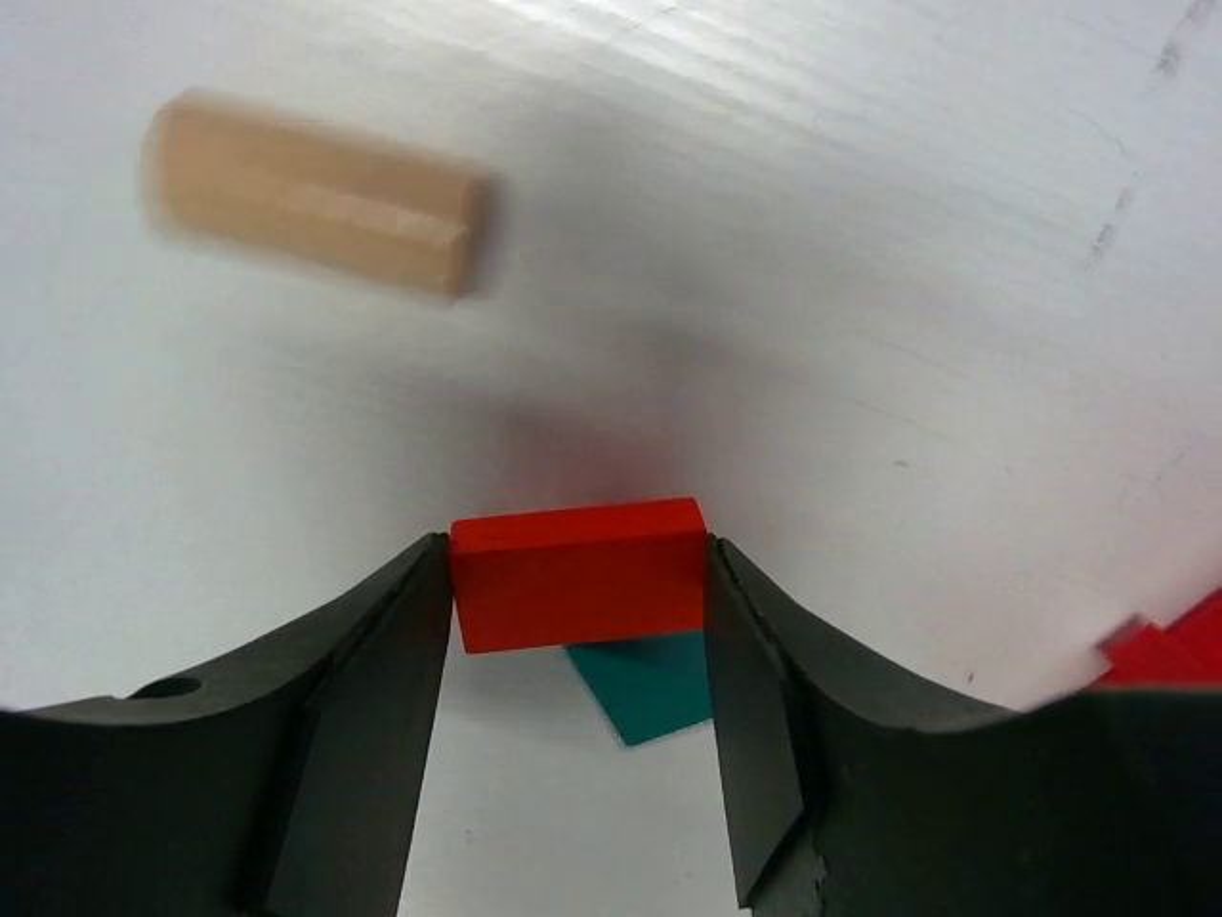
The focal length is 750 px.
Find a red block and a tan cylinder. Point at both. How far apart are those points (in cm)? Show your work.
Red block: at (592, 574), depth ≈ 14.5 cm
Tan cylinder: at (371, 209), depth ≈ 12.7 cm
Gap across the image ≈ 7.5 cm
Depth gap = 14.5 − 12.7 = 1.8 cm
Total distance = √(gap across the image² + depth gap²) = √(7.5² + 1.8²) = 7.7 cm
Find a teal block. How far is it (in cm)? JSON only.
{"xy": [646, 682], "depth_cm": 16.5}
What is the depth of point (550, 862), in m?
0.224
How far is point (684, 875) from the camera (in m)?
0.229
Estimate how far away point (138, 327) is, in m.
0.154
